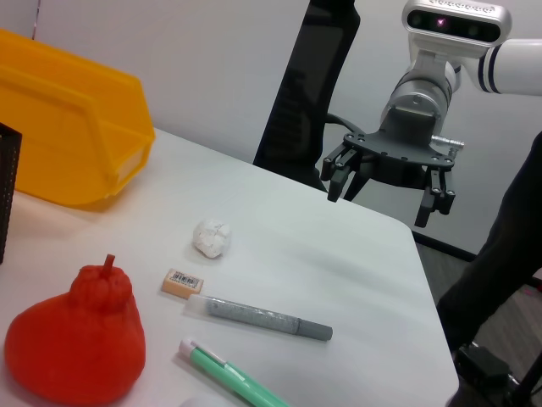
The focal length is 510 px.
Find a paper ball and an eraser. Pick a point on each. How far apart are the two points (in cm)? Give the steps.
Paper ball: at (210, 238), depth ~ 51.4 cm
Eraser: at (182, 282), depth ~ 44.4 cm
Gap in the image plane ~ 3.7 cm
Depth gap = 51.4 - 44.4 = 7.0 cm
Straight-line distance = sqrt(gap in the image plane**2 + depth gap**2) = sqrt(3.7**2 + 7.0**2) = 7.9 cm
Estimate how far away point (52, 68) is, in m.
0.581
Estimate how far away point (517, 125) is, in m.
2.636
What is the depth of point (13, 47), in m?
0.577
